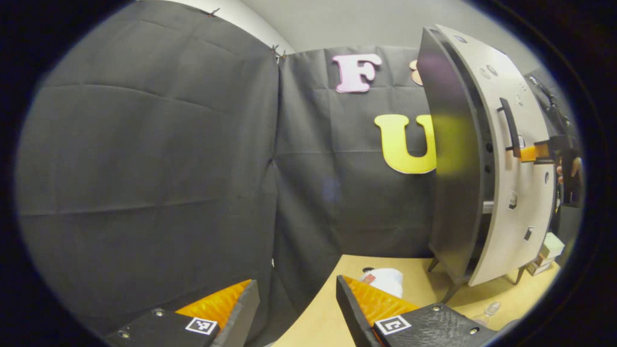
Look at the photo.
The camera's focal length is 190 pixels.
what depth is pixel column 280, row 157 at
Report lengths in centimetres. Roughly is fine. I'd estimate 107 centimetres.
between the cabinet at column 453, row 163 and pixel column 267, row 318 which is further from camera I'd go with pixel column 267, row 318.
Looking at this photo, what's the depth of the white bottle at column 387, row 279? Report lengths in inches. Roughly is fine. Approximately 18 inches.
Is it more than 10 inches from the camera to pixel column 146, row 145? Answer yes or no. yes
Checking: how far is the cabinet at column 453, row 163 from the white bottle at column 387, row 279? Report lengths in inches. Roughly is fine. I'd say 18 inches.
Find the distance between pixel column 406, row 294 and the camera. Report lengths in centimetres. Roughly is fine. Depth: 50 centimetres.
